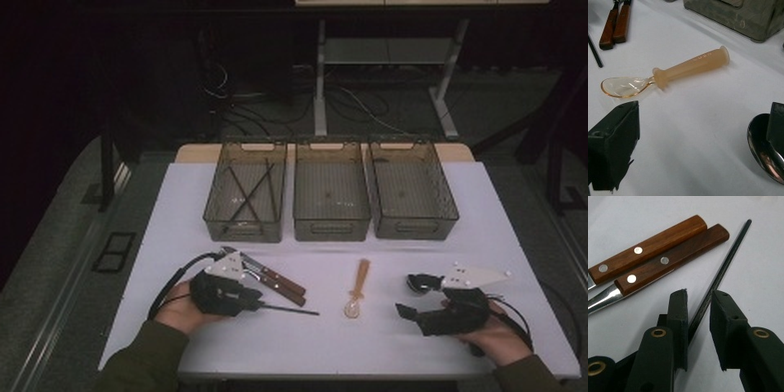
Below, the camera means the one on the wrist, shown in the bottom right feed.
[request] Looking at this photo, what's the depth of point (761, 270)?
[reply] Relative to the camera, point (761, 270) sits at a depth of 14.7 centimeters.
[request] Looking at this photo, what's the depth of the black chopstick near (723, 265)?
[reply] Relative to the camera, the black chopstick near (723, 265) sits at a depth of 14.4 centimeters.
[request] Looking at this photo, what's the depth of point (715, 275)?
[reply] Relative to the camera, point (715, 275) sits at a depth of 13.9 centimeters.
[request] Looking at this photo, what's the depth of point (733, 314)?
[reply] Relative to the camera, point (733, 314) sits at a depth of 7.6 centimeters.
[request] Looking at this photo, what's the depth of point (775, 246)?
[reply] Relative to the camera, point (775, 246) sits at a depth of 16.1 centimeters.
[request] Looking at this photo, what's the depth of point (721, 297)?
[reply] Relative to the camera, point (721, 297) sits at a depth of 9.1 centimeters.
